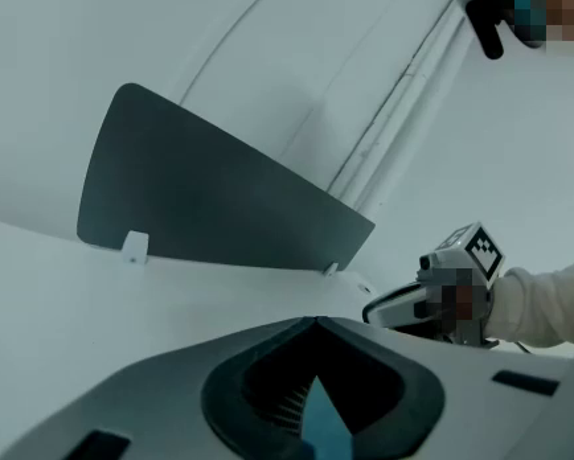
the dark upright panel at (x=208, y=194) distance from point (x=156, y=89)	21.2 cm
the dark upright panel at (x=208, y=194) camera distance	32.1 cm
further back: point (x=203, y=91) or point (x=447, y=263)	point (x=203, y=91)
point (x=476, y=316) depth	15.5 cm
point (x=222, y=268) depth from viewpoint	43.3 cm
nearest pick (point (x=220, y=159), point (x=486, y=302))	point (x=486, y=302)
